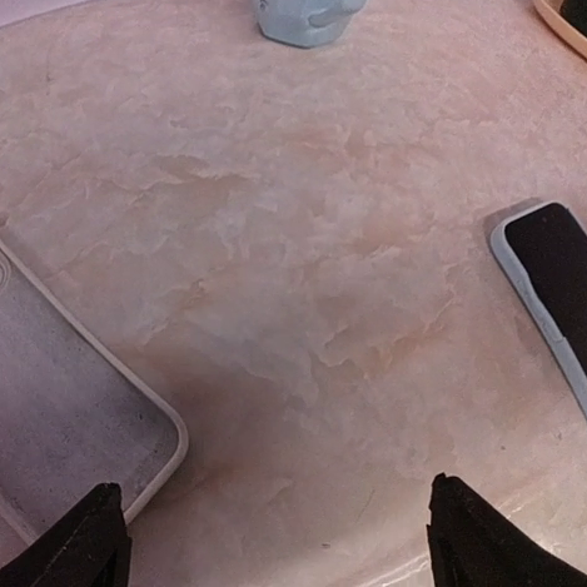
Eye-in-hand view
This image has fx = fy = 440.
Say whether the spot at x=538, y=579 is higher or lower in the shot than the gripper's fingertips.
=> lower
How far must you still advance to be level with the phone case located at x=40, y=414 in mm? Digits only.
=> 54
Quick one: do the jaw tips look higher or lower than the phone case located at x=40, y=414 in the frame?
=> lower
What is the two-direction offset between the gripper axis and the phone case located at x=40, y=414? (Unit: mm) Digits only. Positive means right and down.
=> (-92, 25)
